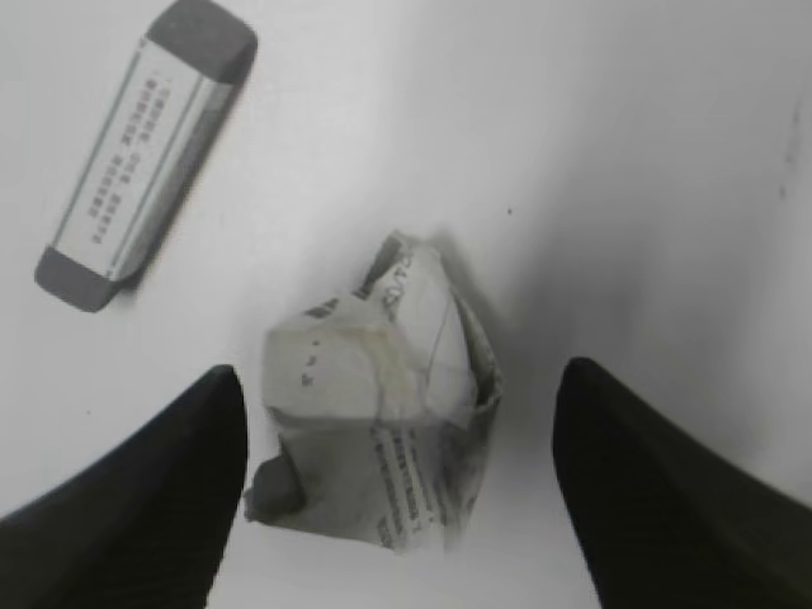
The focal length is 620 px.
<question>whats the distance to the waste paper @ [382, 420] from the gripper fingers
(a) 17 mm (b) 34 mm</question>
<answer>(a)</answer>
